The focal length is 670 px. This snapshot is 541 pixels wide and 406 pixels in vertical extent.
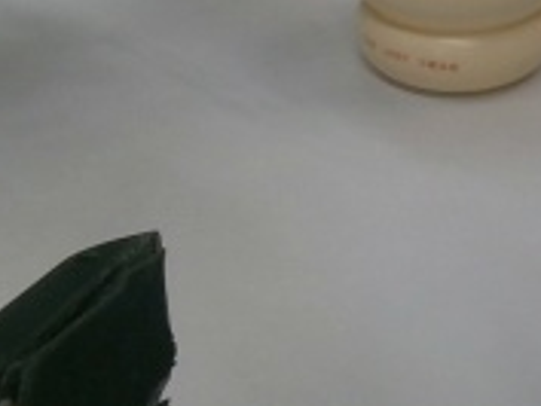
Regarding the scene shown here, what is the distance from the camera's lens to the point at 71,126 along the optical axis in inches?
13.39

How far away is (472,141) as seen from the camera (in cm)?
28.3

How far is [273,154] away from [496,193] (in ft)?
0.326

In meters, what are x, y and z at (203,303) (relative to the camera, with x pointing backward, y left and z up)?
(-0.240, 0.022, -0.036)

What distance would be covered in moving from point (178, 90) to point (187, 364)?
0.558 ft

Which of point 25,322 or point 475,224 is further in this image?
point 475,224

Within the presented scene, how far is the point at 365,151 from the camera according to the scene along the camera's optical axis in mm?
290

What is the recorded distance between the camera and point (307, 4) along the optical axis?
0.406 m

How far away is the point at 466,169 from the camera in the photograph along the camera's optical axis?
0.887 ft

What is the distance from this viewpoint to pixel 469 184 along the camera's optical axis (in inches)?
10.33

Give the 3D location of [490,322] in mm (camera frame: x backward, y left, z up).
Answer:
(-211, -73, -40)

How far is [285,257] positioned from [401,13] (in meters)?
0.124

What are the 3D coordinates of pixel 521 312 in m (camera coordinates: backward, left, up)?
(-0.211, -0.084, -0.037)

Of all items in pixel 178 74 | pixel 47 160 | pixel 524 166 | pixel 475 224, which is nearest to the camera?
pixel 475 224

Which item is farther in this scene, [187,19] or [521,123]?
[187,19]

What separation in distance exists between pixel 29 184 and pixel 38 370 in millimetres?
256

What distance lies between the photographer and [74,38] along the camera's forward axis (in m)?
0.411

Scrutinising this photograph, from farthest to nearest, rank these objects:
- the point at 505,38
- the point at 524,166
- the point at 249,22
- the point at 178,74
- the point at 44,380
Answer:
1. the point at 249,22
2. the point at 178,74
3. the point at 505,38
4. the point at 524,166
5. the point at 44,380

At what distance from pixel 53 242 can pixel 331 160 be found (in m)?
0.116

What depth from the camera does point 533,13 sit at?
0.935 ft

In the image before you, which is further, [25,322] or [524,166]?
[524,166]

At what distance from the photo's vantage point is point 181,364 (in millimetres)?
222

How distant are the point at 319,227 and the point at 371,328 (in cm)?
5.4
